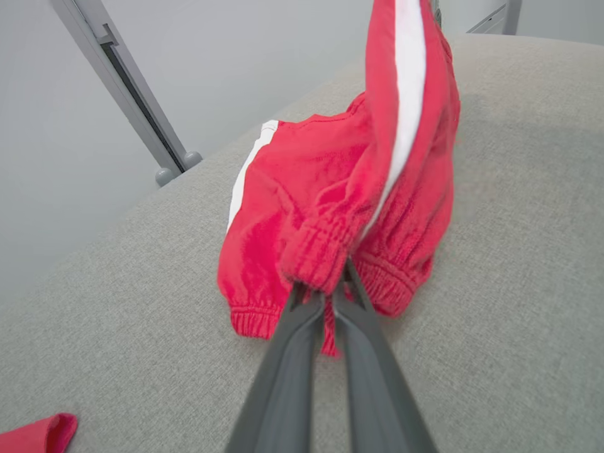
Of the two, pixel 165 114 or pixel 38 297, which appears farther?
pixel 165 114

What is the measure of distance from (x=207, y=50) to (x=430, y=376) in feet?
2.320

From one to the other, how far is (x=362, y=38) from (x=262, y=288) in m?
0.927

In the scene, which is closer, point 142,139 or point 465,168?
point 465,168

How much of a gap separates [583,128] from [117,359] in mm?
451

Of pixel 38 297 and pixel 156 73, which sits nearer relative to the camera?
pixel 38 297

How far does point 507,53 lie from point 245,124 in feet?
1.809

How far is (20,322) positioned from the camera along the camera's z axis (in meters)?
0.292

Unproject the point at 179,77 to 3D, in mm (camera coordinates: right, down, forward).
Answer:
(-238, -292, 640)

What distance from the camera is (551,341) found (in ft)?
0.535

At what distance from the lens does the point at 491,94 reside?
1.155ft

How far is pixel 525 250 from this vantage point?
0.203 metres

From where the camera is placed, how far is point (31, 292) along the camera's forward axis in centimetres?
32.6

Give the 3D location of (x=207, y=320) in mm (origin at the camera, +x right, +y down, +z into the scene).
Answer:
(-65, 66, 222)

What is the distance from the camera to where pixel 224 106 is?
2.368 feet

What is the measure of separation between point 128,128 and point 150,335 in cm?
52.3

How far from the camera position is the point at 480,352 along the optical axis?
6.60 inches

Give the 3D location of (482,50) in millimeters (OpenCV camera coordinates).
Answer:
(278, -274, 454)

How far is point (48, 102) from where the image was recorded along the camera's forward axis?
0.530 m

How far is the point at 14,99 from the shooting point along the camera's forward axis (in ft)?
1.650

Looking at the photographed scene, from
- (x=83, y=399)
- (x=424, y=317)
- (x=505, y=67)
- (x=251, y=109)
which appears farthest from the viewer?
(x=251, y=109)

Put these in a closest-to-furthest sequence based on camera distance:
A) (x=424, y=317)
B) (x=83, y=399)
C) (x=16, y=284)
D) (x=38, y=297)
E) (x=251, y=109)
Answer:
(x=424, y=317) → (x=83, y=399) → (x=38, y=297) → (x=16, y=284) → (x=251, y=109)

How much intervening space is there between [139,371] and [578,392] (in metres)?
0.264
